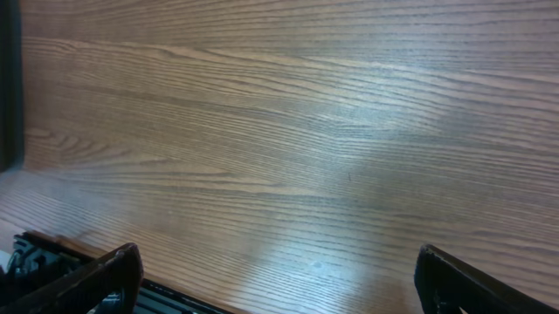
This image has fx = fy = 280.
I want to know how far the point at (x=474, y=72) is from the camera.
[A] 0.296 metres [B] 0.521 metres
[A] 0.296 metres
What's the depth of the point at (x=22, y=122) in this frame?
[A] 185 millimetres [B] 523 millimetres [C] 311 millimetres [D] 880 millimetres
[B] 523 millimetres
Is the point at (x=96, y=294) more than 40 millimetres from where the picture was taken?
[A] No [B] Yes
[B] Yes
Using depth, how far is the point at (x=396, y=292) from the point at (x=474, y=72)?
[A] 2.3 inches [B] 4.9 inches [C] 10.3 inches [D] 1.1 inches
[C] 10.3 inches
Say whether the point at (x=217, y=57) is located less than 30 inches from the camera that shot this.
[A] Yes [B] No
[A] Yes
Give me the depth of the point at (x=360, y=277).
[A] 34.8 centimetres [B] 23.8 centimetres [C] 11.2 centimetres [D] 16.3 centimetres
[A] 34.8 centimetres
